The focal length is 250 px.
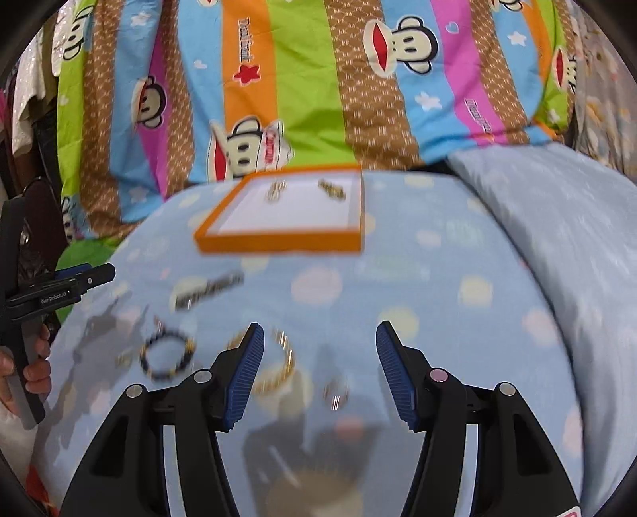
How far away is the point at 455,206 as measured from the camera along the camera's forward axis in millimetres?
312

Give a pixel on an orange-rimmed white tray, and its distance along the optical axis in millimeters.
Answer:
[278,243], 268 millimeters

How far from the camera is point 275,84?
1.506 feet

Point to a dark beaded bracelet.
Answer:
(167, 358)

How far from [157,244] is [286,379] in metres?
0.326

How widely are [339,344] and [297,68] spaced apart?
59.8cm

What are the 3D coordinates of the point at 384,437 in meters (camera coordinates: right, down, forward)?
(0.042, 0.110, 0.129)

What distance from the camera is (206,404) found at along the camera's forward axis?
63 mm

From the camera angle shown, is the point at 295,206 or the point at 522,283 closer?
the point at 522,283

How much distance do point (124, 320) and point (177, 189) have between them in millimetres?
446

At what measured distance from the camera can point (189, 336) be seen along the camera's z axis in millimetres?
209

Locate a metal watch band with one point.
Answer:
(209, 289)

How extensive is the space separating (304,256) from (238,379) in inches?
7.85

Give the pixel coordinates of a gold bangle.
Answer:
(280,372)

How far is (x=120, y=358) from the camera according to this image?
0.192 meters

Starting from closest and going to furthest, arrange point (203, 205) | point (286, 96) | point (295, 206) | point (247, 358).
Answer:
point (247, 358)
point (295, 206)
point (203, 205)
point (286, 96)

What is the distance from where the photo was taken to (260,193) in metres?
0.412

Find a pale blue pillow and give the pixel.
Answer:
(557, 222)

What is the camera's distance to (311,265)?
0.257 m

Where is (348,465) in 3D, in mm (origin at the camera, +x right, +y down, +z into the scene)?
(18, 125, 118)

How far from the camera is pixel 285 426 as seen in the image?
143mm

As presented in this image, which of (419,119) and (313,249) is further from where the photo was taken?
(419,119)

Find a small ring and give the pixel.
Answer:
[336, 392]
